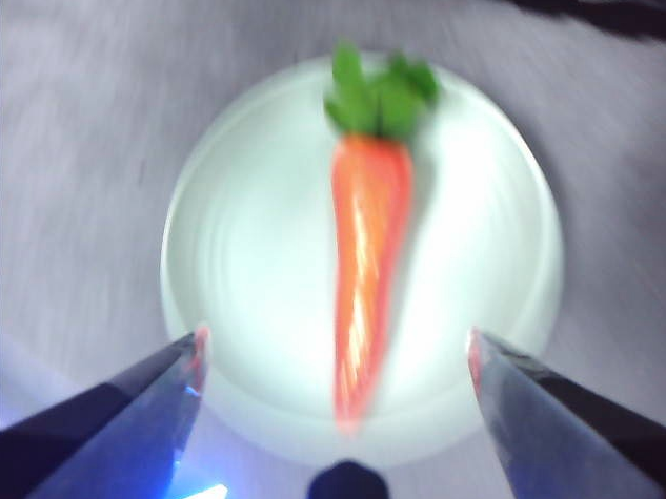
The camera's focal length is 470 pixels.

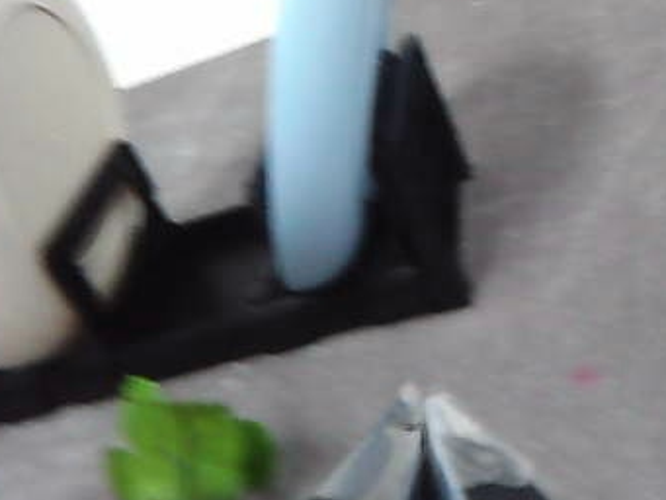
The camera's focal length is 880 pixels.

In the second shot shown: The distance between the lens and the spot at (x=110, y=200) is 44 cm.
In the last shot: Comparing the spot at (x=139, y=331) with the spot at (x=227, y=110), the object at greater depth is the spot at (x=227, y=110).
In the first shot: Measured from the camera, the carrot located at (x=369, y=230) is 22 cm away.
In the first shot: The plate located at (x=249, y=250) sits 28 cm from the camera.
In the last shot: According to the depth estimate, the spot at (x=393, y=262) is 37 cm from the camera.
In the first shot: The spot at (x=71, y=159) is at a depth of 33 cm.
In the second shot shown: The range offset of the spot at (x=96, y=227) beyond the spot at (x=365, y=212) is 8 cm.
